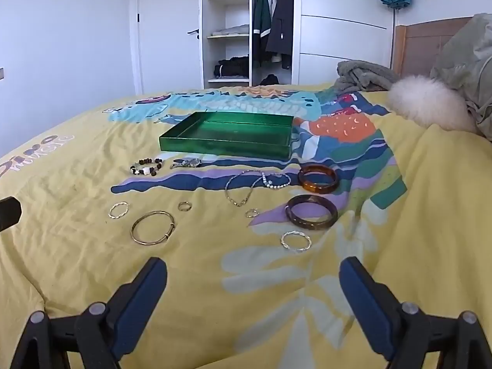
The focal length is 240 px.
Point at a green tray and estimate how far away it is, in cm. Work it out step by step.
Location: (236, 134)
Endpoints: (170, 128), (290, 138)
Apparent size = sqrt((290 - 170)^2 + (138 - 128)^2) = 120 px
Real size ≈ 31.3 cm
Distance = focal length * real size / apparent size = 240 * 31.3 / 120 = 62.6 cm
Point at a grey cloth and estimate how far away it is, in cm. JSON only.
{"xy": [359, 76], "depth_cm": 81.1}
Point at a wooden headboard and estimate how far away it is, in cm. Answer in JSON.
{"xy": [419, 43], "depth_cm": 82.2}
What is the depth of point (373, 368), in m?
0.147
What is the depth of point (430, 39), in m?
0.710
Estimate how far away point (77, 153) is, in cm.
55.4
